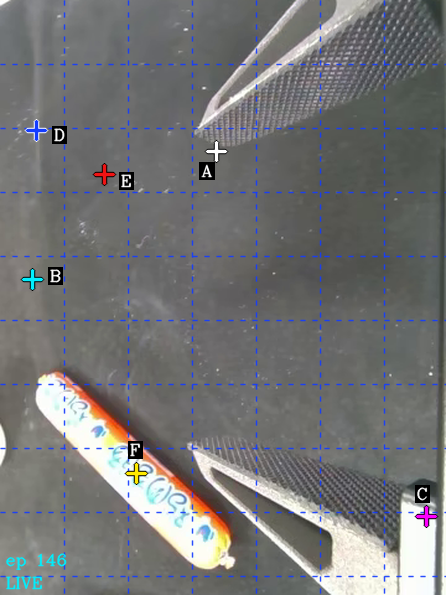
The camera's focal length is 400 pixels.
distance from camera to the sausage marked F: 233 mm
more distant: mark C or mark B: mark B
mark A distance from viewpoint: 240 mm
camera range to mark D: 309 mm
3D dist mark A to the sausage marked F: 195 mm
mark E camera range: 278 mm
